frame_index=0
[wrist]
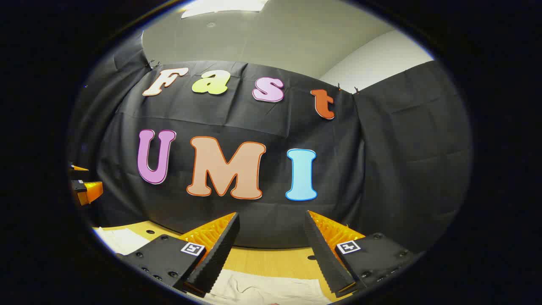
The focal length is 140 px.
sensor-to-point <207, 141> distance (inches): 24
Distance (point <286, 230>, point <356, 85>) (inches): 78
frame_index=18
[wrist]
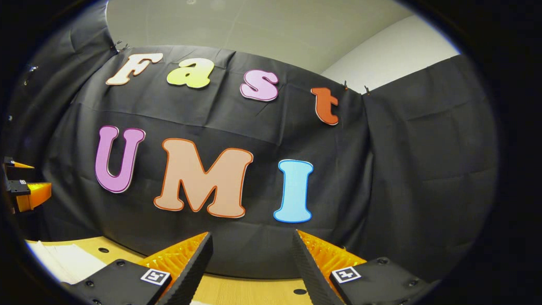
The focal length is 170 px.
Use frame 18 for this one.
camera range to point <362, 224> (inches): 31
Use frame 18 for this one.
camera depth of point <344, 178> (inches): 32
